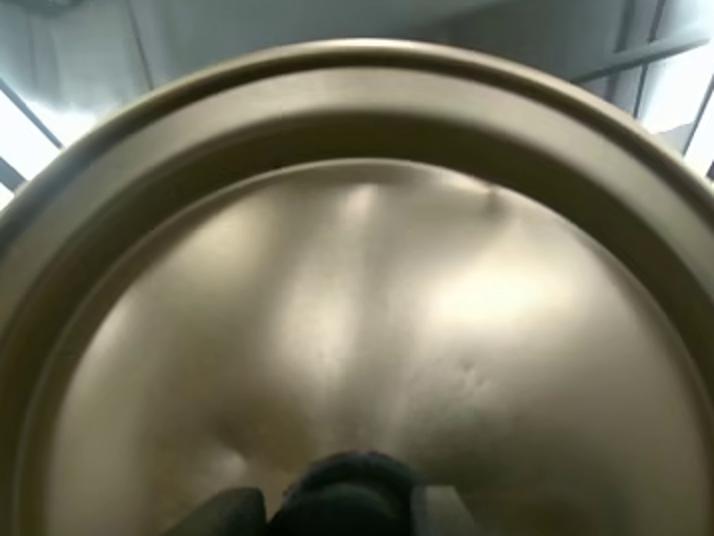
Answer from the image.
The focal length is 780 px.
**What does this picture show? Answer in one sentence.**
It shows a close-up of a large, round, gold-coloured metal object like a lid or pan, with a dark shape at the bottom edge and shiny grey surfaces behind.

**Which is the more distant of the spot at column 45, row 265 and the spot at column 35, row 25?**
The spot at column 35, row 25.

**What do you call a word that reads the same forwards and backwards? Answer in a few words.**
A palindrome

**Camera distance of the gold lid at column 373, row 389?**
14.9 cm.

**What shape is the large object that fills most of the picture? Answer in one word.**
Round

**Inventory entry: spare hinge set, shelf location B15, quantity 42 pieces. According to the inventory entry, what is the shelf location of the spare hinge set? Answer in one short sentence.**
The shelf location is B15.

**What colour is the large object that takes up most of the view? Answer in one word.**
Gold

